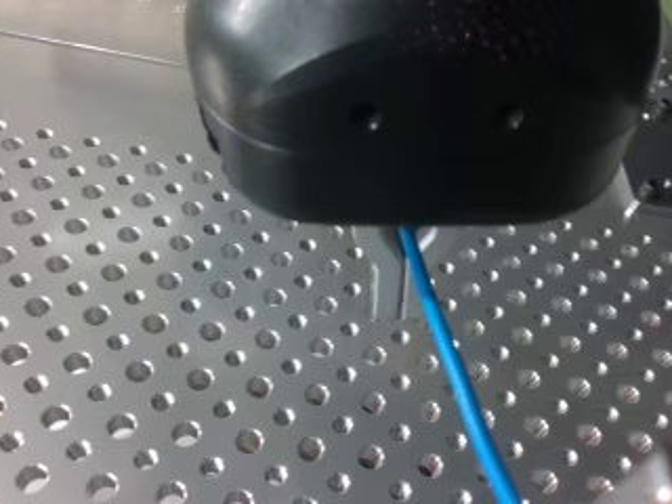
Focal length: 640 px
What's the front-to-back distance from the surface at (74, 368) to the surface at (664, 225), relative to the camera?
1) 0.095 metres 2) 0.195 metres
1
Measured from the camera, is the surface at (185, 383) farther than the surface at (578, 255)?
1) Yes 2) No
2
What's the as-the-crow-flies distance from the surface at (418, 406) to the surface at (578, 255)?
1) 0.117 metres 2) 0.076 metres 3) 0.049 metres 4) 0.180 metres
1
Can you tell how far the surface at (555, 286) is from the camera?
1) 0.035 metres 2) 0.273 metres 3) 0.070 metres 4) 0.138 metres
2
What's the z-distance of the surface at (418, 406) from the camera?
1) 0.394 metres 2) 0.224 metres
2
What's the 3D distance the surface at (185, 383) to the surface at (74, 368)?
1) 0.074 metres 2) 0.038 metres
2
